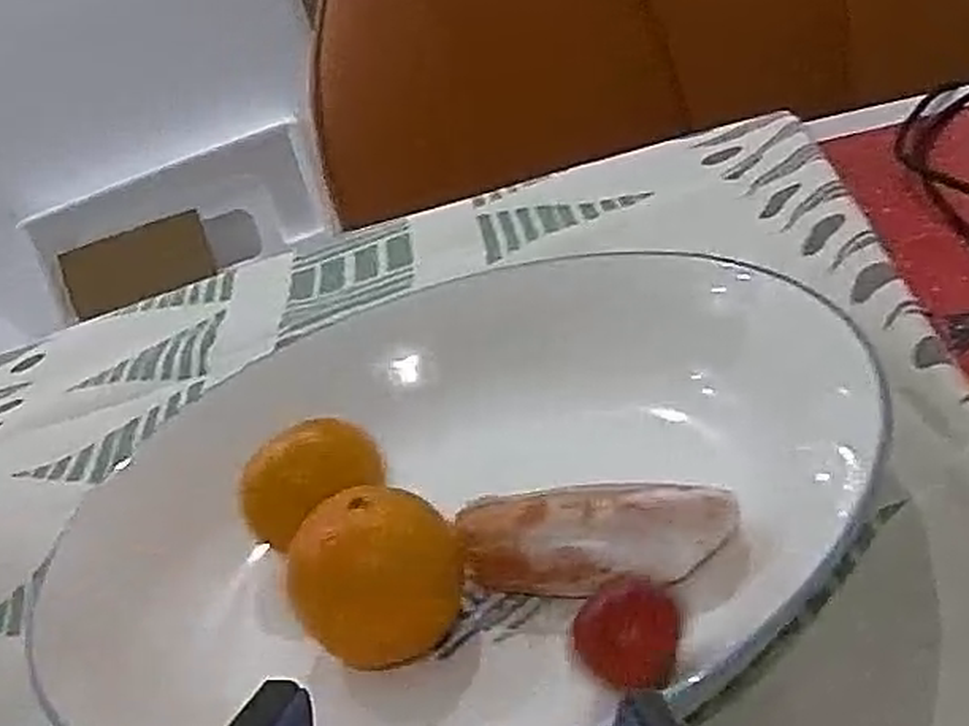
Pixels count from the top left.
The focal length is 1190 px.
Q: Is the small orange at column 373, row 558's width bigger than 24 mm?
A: yes
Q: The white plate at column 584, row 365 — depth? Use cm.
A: 32.6 cm
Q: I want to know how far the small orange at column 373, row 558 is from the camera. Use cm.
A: 25.5 cm
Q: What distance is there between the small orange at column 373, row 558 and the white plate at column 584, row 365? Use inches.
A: 3.9 in
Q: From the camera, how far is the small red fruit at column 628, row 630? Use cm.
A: 22.6 cm
